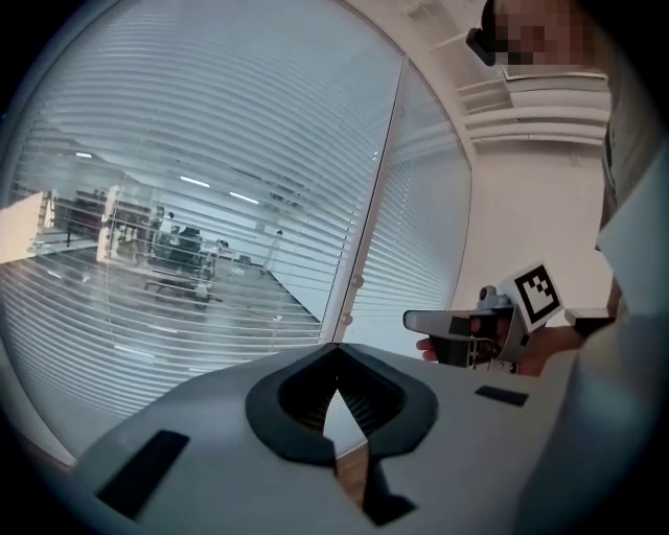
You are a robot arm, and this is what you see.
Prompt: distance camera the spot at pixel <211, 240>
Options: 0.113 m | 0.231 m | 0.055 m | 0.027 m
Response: 0.231 m

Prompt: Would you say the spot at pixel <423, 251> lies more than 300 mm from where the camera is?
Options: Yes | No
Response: Yes

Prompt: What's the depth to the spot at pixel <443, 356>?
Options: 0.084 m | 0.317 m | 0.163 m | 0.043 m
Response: 0.163 m

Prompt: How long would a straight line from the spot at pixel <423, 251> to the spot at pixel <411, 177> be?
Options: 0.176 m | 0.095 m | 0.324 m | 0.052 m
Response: 0.324 m

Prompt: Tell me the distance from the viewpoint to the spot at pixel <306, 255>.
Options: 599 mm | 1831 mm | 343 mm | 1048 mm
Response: 343 mm

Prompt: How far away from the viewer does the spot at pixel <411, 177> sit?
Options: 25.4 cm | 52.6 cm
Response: 52.6 cm

